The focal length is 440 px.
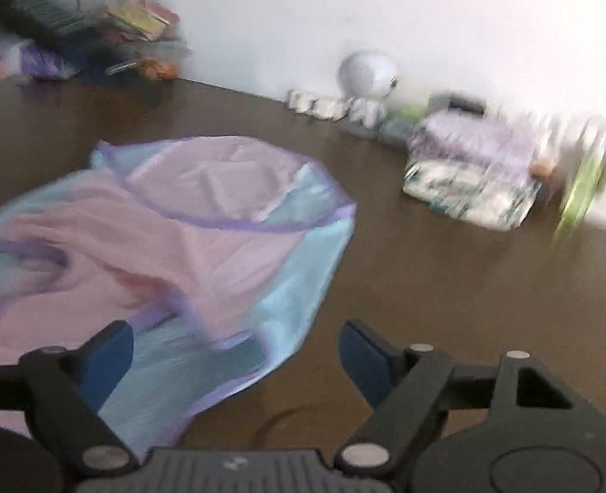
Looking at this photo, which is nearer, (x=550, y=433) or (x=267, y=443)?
(x=550, y=433)

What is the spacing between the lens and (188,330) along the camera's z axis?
0.266 meters

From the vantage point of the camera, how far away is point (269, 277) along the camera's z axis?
1.079ft

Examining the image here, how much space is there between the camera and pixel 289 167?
0.512 m

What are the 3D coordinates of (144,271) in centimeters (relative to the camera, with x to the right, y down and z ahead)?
(-11.5, 1.9, 30.7)

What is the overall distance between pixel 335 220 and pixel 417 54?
0.412 m

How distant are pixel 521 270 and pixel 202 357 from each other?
12.54 inches

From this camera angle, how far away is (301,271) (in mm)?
341

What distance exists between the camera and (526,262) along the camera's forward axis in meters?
0.418

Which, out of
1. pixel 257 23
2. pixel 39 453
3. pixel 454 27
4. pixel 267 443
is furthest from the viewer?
pixel 257 23

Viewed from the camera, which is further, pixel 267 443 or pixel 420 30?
pixel 420 30

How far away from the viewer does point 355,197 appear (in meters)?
0.484

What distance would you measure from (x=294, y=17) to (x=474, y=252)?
0.560m

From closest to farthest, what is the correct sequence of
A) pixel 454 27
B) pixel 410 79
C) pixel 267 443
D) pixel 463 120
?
1. pixel 267 443
2. pixel 463 120
3. pixel 454 27
4. pixel 410 79

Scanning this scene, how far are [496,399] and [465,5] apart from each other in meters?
0.684

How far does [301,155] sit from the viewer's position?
0.574 meters

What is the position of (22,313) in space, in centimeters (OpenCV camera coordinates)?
(-17.9, 4.6, 24.3)

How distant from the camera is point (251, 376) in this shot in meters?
0.236

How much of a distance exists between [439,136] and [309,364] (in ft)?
1.040

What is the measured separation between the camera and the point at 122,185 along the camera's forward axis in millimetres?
414

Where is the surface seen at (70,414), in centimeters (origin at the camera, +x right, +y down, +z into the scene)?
(-3.7, 2.8, 6.2)

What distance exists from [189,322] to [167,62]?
30.06 inches

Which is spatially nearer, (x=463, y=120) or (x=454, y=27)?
(x=463, y=120)
